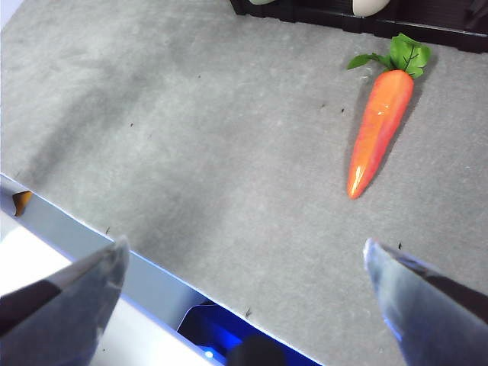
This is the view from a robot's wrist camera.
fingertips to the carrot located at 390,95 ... 28.1 cm
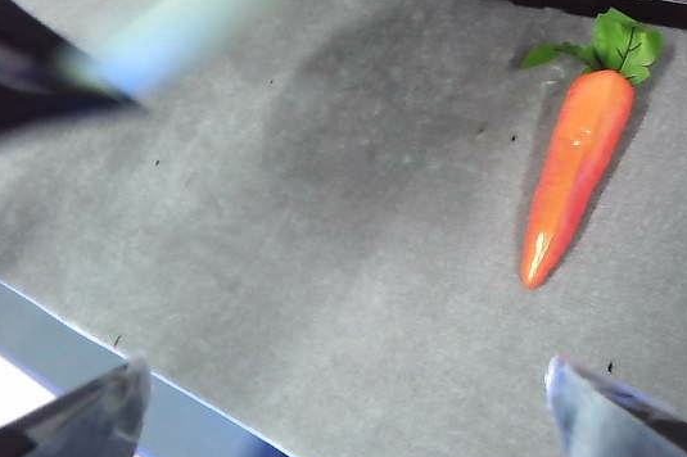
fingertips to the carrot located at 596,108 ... 28.4 cm
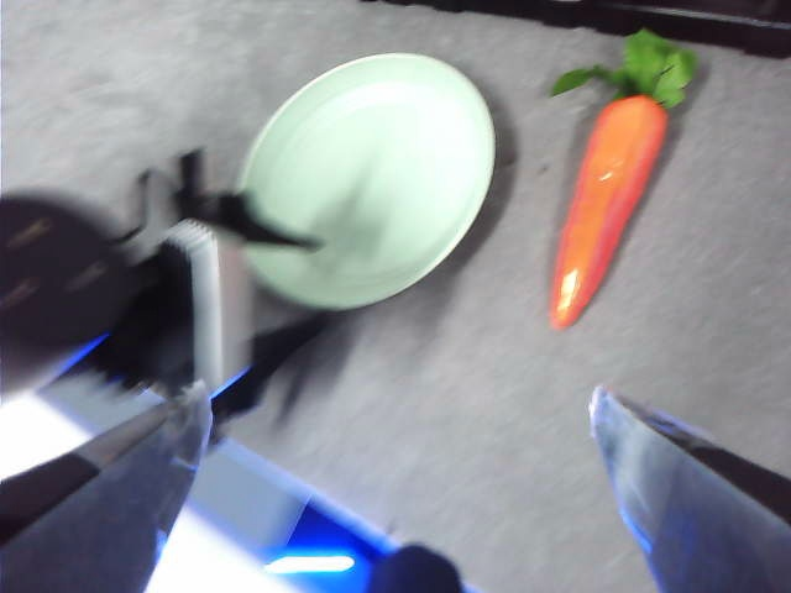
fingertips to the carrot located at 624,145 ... 25.3 cm
